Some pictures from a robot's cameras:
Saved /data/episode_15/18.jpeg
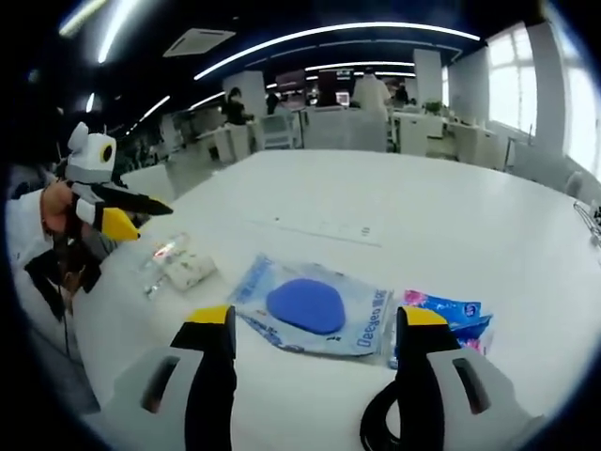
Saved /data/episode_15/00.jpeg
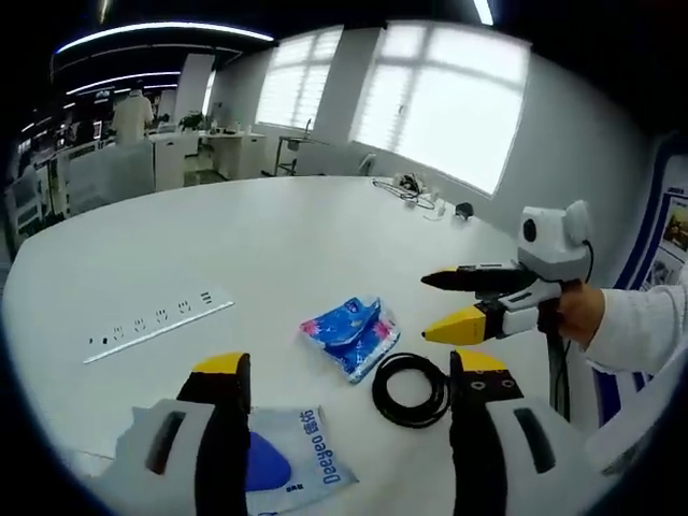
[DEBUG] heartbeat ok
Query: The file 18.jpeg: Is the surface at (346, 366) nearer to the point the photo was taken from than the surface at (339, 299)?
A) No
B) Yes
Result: B
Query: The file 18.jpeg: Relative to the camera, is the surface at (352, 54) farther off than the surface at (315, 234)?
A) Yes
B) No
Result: A
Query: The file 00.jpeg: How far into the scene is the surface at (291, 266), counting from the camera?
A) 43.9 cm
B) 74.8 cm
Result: A
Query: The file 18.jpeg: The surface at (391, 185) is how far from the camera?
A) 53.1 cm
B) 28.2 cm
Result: A
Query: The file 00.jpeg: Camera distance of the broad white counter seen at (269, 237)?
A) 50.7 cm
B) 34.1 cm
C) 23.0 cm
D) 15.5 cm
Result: A
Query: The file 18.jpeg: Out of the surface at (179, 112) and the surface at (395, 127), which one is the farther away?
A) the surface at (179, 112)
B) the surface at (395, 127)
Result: A
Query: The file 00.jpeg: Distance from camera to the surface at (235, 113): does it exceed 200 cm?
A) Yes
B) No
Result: A
